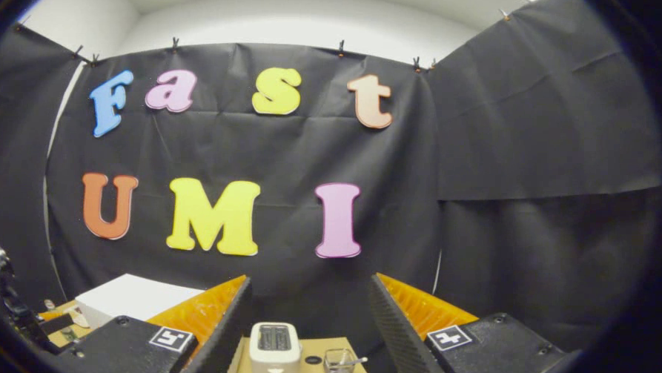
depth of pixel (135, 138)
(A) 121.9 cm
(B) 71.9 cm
B
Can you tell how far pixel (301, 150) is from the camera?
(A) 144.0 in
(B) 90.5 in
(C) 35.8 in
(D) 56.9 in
C
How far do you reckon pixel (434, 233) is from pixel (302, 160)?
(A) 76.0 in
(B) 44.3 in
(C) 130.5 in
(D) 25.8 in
D
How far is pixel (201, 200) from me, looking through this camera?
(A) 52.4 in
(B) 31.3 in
B
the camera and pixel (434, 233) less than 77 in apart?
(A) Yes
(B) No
A
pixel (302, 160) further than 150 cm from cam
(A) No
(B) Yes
A
